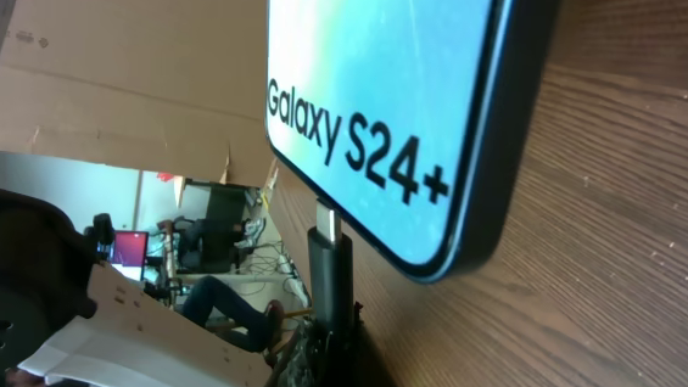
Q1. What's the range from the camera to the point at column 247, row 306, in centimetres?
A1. 160.1 centimetres

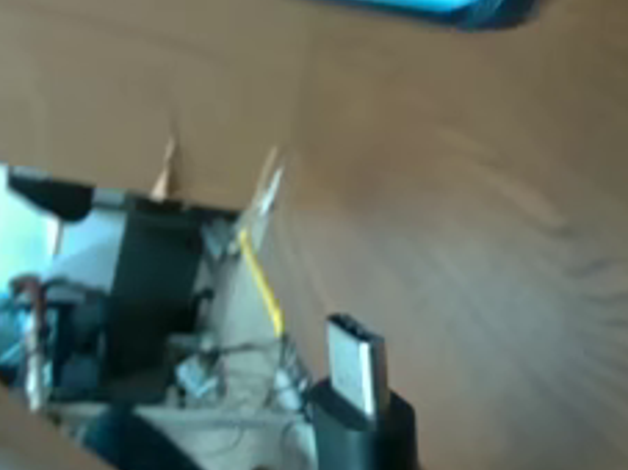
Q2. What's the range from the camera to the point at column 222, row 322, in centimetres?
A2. 349.2 centimetres

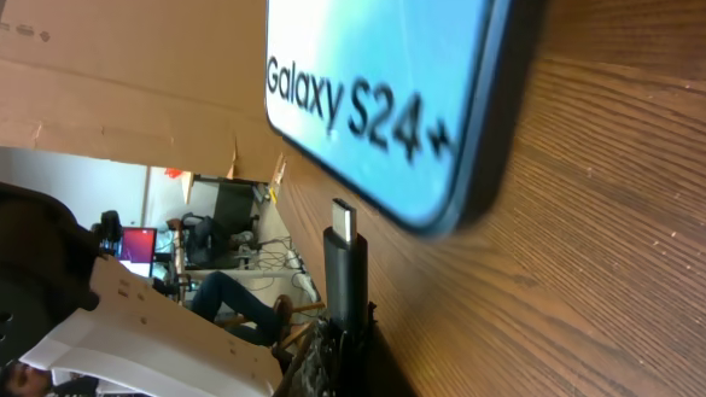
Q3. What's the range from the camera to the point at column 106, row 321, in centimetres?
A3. 24.2 centimetres

